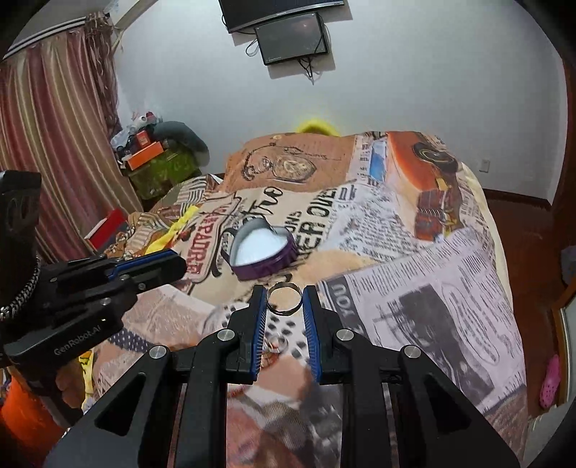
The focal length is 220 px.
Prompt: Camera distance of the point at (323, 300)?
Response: 0.241 metres

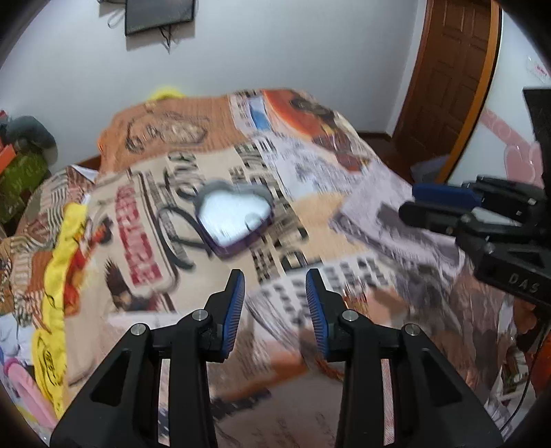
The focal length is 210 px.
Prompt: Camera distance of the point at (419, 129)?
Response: 1.515 metres

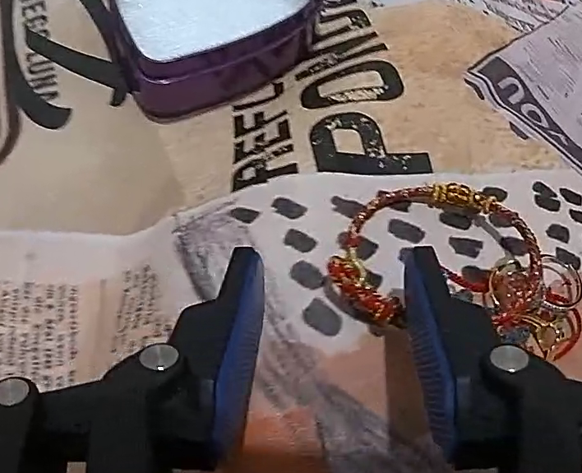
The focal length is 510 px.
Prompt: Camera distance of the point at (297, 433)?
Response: 0.116 metres

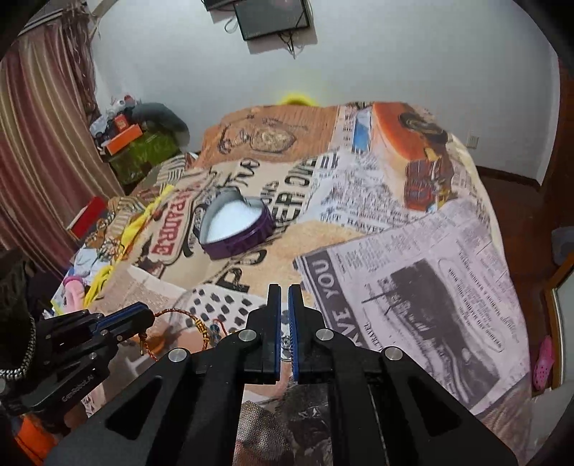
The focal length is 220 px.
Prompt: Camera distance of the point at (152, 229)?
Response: 0.379 metres

